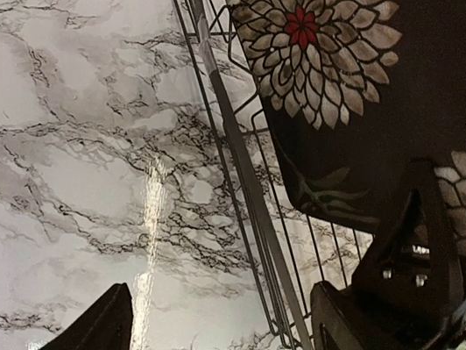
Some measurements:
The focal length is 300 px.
How far ahead of the fingertips is the rack at pixel 321,249, measured along the gripper's pointing direction? 17 centimeters in the pointing direction.
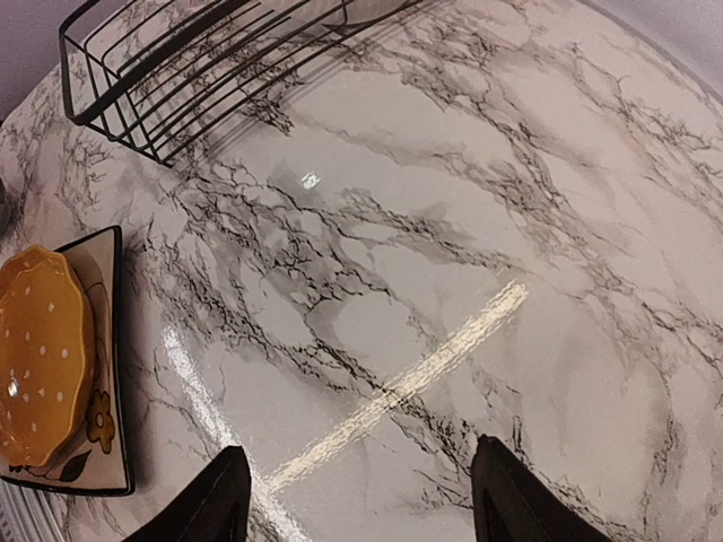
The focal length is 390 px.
How far ahead of the fingertips is the rack at pixel 237,51, measured along the gripper's pointing direction? 35 centimeters in the pointing direction.
